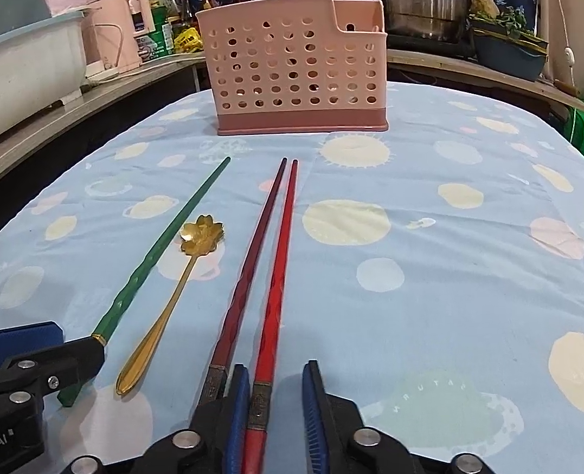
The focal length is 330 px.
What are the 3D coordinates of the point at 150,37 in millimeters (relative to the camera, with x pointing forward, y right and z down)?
(812, -402, -617)

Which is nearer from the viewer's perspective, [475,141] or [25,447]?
[25,447]

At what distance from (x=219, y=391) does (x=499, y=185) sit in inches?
9.77

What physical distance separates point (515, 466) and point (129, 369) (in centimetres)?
16.3

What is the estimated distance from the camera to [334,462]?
65 millimetres

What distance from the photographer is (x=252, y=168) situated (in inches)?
10.88

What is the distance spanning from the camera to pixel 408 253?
17.6 cm

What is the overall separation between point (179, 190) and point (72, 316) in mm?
134

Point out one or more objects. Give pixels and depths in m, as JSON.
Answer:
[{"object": "pink holder", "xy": [296, 75], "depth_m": 0.310}, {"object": "spoon", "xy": [172, 303], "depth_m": 0.161}]

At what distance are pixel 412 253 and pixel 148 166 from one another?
26.4 cm

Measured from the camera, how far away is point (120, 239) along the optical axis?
0.700ft

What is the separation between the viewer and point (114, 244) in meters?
0.21

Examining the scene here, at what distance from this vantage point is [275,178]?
255 millimetres

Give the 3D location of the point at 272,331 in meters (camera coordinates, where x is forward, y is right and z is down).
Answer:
(0.139, -0.008, 0.040)

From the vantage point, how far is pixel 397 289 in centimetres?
15.7

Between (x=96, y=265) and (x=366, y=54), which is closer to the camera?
(x=96, y=265)

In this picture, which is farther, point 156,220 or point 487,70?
point 487,70

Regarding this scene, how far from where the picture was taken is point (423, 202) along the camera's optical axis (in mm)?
215
